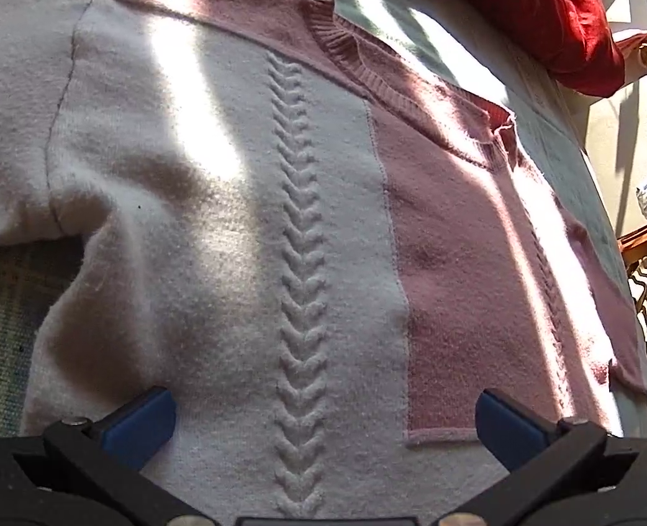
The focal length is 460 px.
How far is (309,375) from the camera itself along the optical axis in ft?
0.559

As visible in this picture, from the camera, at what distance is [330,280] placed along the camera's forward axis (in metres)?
0.193

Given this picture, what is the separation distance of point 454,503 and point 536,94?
610 millimetres

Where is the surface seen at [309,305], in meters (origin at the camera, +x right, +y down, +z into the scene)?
(-0.006, 0.017, 0.182)

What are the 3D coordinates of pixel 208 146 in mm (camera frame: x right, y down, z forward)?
(-46, -48, 180)

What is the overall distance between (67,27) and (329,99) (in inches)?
5.76

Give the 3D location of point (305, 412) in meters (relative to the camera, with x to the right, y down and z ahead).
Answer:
(-0.007, 0.055, 0.164)

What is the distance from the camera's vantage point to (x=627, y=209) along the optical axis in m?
1.453

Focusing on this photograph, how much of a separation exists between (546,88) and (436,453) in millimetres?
682

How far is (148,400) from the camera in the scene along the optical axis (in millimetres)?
120

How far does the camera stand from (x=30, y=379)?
0.105 m

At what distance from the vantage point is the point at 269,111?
0.216 m

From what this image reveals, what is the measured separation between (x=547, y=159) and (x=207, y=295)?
0.497 m

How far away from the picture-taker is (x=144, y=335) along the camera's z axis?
0.135m

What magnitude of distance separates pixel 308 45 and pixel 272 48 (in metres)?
0.032

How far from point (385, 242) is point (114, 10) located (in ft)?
0.574

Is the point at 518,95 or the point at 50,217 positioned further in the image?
the point at 518,95

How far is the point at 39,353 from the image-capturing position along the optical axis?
108 millimetres

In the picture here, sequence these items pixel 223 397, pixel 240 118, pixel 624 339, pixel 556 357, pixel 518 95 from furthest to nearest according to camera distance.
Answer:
1. pixel 518 95
2. pixel 624 339
3. pixel 556 357
4. pixel 240 118
5. pixel 223 397

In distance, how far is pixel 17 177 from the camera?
123 mm

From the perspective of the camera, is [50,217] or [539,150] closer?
[50,217]

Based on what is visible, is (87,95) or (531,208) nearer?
(87,95)

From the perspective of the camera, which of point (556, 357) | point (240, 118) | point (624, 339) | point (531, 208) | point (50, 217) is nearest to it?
point (50, 217)
